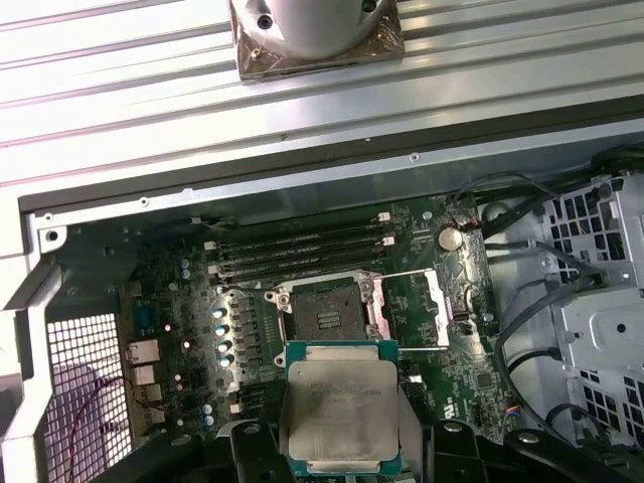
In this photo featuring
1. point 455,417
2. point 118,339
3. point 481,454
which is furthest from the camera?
point 455,417

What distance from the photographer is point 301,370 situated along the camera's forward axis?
6.23 inches

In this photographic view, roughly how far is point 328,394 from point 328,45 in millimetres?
311

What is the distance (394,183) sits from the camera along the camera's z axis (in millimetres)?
281

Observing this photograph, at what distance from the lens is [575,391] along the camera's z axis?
348 millimetres

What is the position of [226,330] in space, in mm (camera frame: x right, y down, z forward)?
(-78, 71, 337)

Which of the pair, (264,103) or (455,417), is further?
(264,103)

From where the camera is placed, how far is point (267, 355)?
1.115 ft

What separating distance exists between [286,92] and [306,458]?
326 mm

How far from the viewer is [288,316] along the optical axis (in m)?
0.340

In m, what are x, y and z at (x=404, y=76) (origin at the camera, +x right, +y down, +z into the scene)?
(0.081, -0.162, 0.381)

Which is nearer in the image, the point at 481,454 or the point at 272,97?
the point at 481,454

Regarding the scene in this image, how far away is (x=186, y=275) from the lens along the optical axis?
13.39 inches

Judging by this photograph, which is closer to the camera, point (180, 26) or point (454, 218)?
point (454, 218)

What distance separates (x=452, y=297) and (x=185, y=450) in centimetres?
28.3

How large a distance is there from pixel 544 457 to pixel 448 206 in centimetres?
26.8

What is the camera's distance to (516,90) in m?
0.375

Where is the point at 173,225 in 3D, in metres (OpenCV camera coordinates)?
(-0.111, -0.015, 0.305)

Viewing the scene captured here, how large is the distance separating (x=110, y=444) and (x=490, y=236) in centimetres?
34.5

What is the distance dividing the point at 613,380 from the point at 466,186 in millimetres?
184

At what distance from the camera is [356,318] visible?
337mm

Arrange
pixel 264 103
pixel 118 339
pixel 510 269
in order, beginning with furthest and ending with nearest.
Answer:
pixel 264 103 → pixel 510 269 → pixel 118 339

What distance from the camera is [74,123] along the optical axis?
0.380 meters
